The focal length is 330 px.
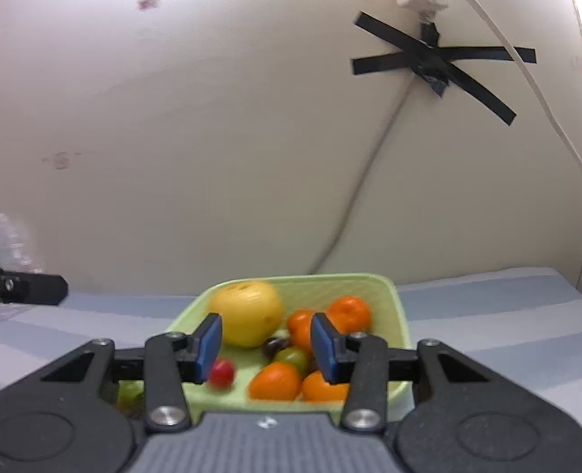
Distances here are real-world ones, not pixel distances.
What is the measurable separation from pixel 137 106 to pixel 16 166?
0.932 feet

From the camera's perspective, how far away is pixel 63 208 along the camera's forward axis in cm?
42.5

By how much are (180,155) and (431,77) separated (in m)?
0.303

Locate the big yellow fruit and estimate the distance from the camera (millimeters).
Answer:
(248, 315), 262 millimeters

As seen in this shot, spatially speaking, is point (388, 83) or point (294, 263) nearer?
point (388, 83)

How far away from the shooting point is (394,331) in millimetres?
217

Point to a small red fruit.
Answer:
[222,372]

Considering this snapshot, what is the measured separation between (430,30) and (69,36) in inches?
18.78

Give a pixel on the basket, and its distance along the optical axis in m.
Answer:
(400, 313), 0.222 m

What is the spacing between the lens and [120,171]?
39.3 cm

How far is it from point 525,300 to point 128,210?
0.502 meters

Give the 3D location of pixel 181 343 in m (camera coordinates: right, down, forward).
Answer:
(-0.034, 0.034, 0.096)

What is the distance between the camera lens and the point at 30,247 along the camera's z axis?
45.2 centimetres

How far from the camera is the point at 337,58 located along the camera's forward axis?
31.7 cm

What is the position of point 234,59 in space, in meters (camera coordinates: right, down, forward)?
(-0.060, -0.199, 0.330)

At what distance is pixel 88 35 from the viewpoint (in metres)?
0.331

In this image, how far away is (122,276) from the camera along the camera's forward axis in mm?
446

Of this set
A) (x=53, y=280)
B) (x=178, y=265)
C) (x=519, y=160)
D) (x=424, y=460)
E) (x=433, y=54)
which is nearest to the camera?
(x=424, y=460)

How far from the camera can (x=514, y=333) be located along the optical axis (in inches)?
9.67

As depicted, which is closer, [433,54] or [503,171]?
[433,54]

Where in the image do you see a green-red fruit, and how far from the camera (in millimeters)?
(291, 356), 230 millimeters
